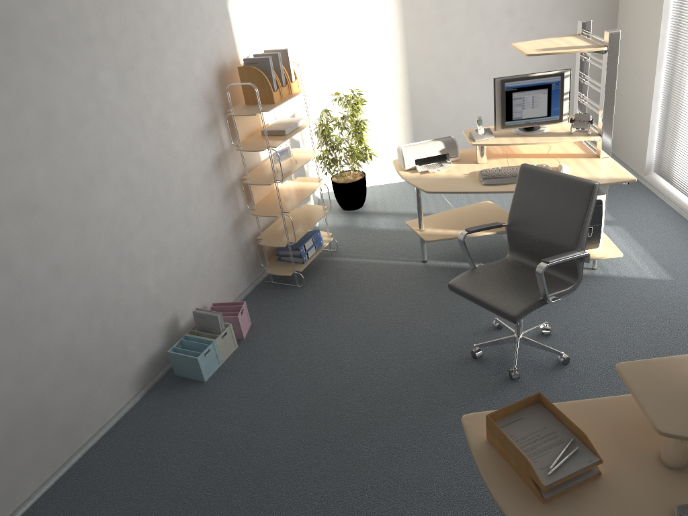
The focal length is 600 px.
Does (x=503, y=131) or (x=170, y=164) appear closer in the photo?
(x=170, y=164)

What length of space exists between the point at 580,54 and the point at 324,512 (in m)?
3.49

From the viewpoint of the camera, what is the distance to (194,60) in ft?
12.7

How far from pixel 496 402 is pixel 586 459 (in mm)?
1381

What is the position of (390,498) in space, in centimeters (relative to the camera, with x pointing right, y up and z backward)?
(22, -114, -281)

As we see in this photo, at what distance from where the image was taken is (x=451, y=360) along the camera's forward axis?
3.61m

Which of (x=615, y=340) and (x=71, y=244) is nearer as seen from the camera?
(x=71, y=244)

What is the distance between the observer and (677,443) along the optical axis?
6.03ft

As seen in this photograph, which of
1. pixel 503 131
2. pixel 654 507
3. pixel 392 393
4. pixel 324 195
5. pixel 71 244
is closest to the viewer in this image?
pixel 654 507

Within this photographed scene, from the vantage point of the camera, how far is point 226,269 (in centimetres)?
439

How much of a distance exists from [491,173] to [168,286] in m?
2.29

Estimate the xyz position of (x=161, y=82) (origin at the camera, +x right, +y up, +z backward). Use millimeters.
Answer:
(-1112, 1071, -3632)

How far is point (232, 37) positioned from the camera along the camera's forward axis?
4186 millimetres

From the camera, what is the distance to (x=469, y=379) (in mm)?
3445

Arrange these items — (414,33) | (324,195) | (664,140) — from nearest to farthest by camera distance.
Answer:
1. (664,140)
2. (414,33)
3. (324,195)

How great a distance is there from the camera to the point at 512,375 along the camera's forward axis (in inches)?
132

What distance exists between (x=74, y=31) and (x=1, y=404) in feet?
6.26

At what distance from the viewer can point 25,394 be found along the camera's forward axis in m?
3.02

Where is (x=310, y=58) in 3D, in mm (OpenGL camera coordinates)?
(-311, 1862, -5568)

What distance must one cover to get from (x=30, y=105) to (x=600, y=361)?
131 inches

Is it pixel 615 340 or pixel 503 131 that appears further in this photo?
pixel 503 131

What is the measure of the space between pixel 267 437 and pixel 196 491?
0.46m

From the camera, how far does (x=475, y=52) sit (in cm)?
557
